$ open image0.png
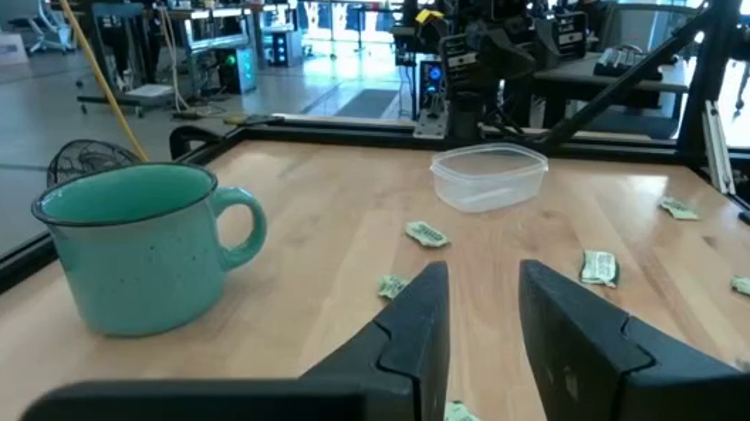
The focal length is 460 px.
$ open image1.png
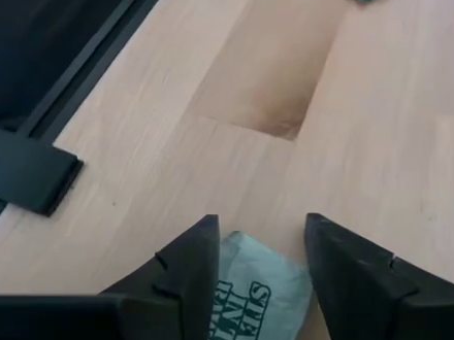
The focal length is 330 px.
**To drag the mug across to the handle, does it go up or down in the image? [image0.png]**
up

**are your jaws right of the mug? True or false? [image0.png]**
true

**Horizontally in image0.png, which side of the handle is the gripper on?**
right

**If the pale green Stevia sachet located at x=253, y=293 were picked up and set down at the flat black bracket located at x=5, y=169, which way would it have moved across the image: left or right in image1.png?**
left

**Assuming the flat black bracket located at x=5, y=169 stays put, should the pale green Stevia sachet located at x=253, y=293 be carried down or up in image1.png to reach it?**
up

